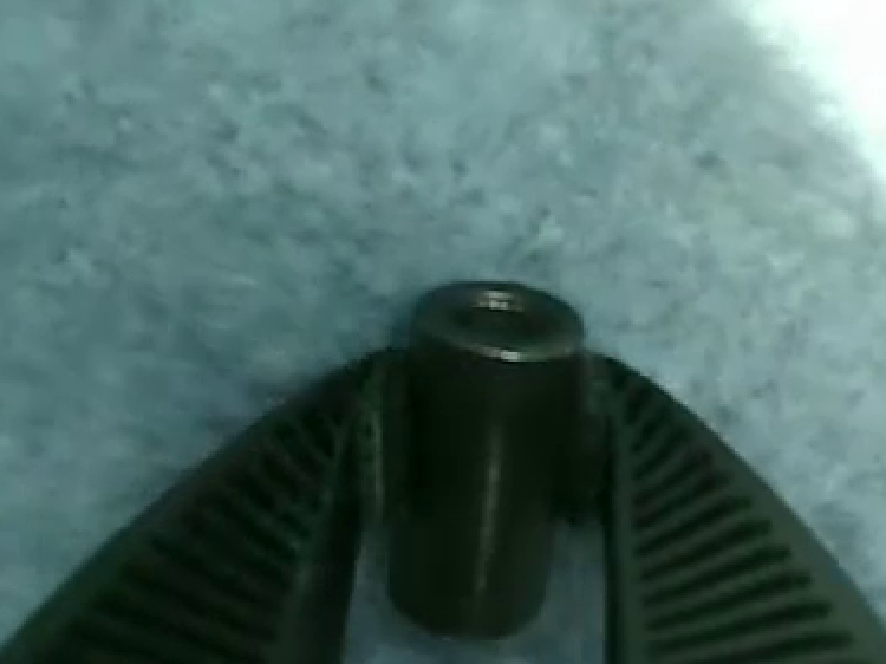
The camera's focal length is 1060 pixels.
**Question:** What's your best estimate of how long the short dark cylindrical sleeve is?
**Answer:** 1.4 inches

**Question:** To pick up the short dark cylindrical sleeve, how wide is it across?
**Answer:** 0.7 inches

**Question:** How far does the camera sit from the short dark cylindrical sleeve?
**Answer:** 4.1 inches

